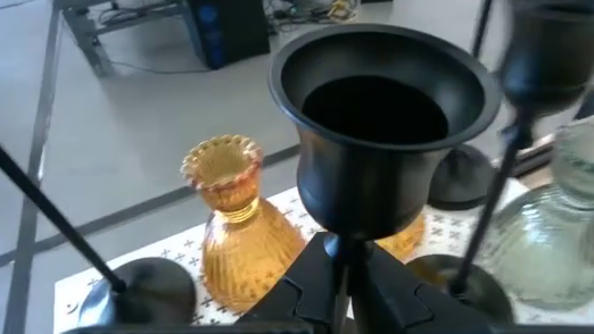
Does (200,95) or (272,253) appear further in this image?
(200,95)

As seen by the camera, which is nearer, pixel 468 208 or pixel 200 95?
pixel 468 208

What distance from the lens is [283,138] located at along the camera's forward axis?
1.907 meters

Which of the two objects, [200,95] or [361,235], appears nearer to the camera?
[361,235]

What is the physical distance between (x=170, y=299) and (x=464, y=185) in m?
0.204

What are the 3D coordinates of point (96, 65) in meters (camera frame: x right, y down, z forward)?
(-1.366, -0.691, 2.572)

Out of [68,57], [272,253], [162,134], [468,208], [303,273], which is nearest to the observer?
[303,273]

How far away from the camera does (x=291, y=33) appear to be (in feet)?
8.983

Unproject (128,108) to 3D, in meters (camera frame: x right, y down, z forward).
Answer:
(-1.018, -0.351, 2.266)

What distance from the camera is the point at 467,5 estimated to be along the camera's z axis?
9.233 ft

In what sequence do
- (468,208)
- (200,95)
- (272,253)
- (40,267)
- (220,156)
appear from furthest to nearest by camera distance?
(200,95)
(40,267)
(468,208)
(272,253)
(220,156)

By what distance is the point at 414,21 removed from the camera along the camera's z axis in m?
2.707

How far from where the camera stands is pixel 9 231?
164.3cm

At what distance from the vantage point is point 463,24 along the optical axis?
260.0cm

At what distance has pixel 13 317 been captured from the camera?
1.328 metres

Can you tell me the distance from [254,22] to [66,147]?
1.331 meters

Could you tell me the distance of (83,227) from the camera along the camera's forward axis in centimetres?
160.9

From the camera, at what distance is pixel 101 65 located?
2.613 m

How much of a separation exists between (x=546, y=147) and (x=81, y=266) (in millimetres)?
1599

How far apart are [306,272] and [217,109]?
2154mm

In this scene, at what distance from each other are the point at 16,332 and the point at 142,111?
1304mm

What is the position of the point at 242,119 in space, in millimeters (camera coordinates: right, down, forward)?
(-296, -257, 2056)

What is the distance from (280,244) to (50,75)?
3.086 m
